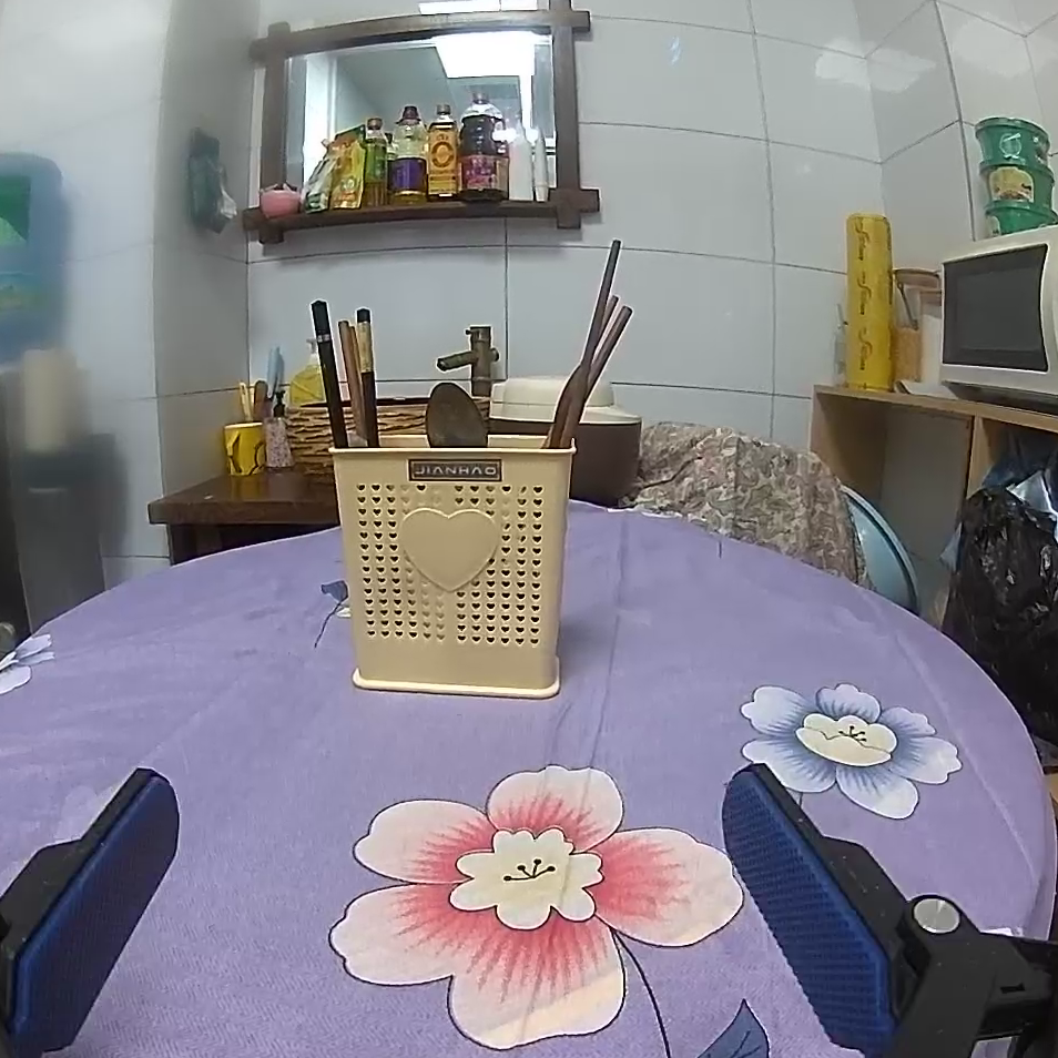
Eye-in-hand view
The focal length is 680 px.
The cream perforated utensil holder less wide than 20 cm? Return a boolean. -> True
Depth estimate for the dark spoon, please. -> 40.9 cm
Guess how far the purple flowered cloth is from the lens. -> 36.1 cm
